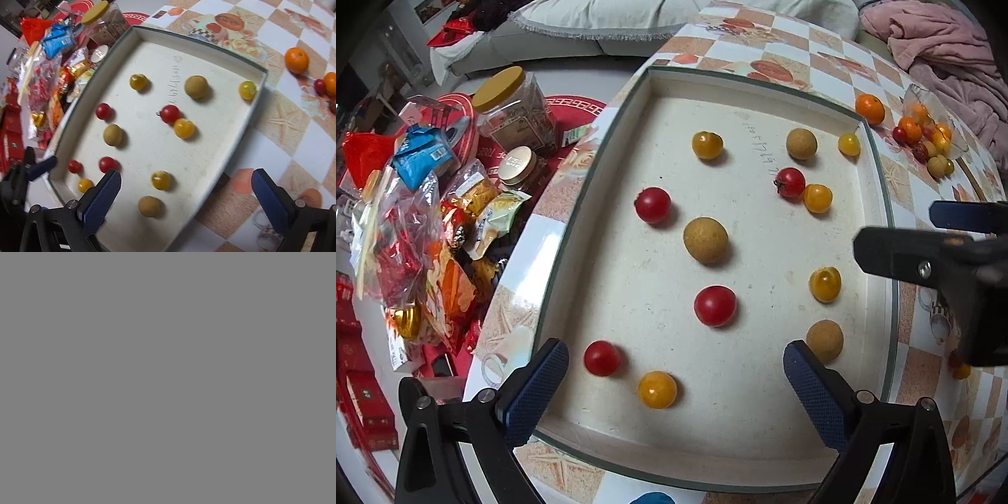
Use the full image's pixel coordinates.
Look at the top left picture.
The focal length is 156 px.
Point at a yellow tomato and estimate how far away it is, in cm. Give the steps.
Location: (184, 127)
Edges: (174, 123), (194, 134)
Span in the image = √((194 − 174)² + (134 − 123)²) = 23 px
Physical span ≈ 2.4 cm
Depth = focal length × physical span ÷ span in the image = 156 × 2.4 ÷ 23 = 16.3 cm
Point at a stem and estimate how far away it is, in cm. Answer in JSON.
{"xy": [158, 114], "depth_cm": 19.1}
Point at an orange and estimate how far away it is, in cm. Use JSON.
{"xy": [296, 60], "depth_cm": 15.3}
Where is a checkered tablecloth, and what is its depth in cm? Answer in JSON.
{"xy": [316, 155], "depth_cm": 14.8}
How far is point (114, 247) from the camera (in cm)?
14.7
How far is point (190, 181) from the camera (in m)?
0.169
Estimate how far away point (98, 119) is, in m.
0.207
